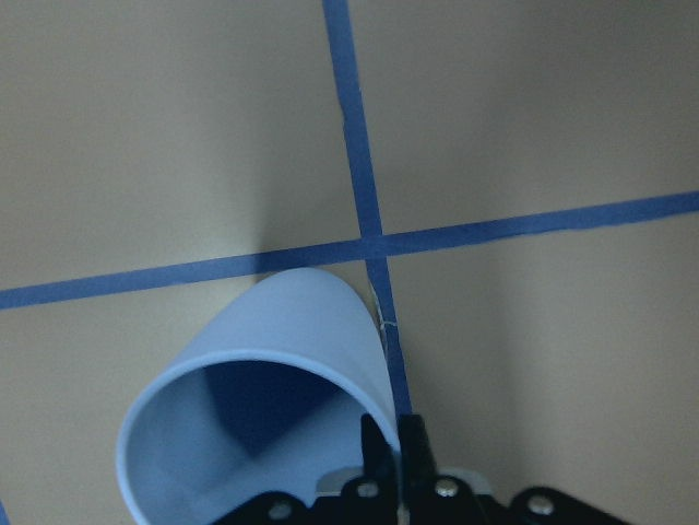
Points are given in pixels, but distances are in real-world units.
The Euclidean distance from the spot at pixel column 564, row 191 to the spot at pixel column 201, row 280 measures 167 millimetres.
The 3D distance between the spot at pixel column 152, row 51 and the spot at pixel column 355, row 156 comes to 96 millimetres.
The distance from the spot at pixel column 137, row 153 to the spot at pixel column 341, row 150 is 91 millimetres.
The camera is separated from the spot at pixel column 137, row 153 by 225 millimetres.
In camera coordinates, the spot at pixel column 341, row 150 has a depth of 218 millimetres.
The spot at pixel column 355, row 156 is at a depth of 218 millimetres.
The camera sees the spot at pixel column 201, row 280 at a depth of 240 millimetres.
